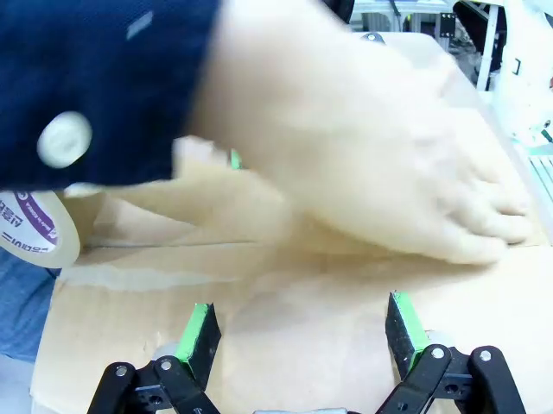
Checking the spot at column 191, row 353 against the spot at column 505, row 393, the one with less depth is the spot at column 505, row 393.
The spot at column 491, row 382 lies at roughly 6.6 cm from the camera.
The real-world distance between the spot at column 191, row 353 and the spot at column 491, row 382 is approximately 10.5 cm.
